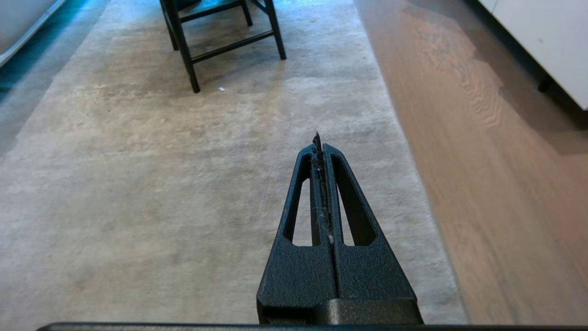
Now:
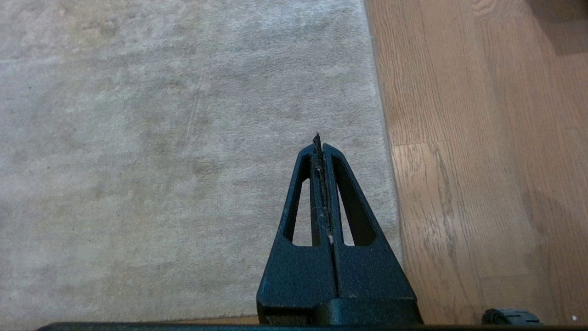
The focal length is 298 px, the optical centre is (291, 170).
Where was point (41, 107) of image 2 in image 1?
[135, 187]
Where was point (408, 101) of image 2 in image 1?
[445, 187]
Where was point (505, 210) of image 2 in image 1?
[557, 281]
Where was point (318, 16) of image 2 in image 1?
[363, 126]
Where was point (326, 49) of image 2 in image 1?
[372, 148]
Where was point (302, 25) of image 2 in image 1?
[351, 131]
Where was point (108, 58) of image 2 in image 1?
[195, 152]
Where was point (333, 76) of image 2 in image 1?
[380, 168]
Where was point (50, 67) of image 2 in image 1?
[147, 158]
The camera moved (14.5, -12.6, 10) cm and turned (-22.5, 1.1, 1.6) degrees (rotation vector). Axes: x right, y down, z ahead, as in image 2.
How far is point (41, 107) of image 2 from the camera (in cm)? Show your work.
Same point in image 1: (135, 187)
Lens distortion: small
With the camera's turn undone = (135, 187) rotated by (22.5, -1.1, -1.6) degrees = (118, 70)
Shift in x = 118 - 41 = 77 px
Pixels from centre = 118 - 291 = -173 px
Depth = (focal length · move right - pixels from centre · move ahead) / shift = (298 · 14.5 - (-173) · 10) / 77 = (4321 - (-1730)) / 77 = 6051 / 77 = 78.6 cm
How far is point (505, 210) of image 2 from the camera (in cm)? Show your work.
Same point in image 1: (557, 281)
Lens distortion: small
With the camera's turn undone = (557, 281) rotated by (22.5, -1.1, -1.6) degrees = (533, 152)
Shift in y = 152 - 210 = -58 px
Pixels from centre = 152 - 170 = -18 px
Depth = (focal length · move down - pixels from centre · move ahead) / shift = (298 · (-12.6) - (-18) · 10) / (-58) = (-3754.8 - (-180)) / (-58) = -3574.8 / (-58) = 61.6 cm
